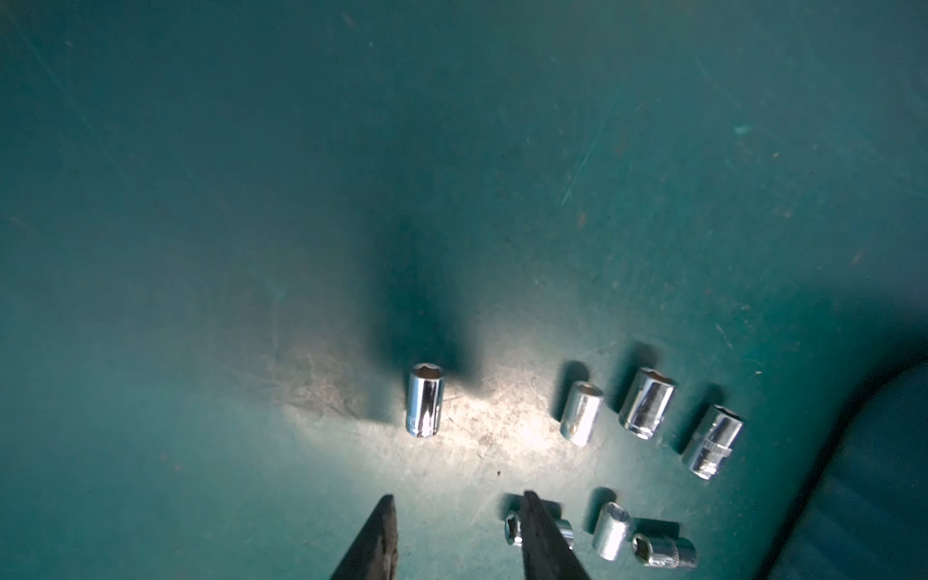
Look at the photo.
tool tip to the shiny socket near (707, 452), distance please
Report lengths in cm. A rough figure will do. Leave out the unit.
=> 10
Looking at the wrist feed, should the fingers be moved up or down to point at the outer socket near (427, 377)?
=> up
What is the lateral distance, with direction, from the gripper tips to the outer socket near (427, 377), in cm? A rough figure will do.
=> 1 left
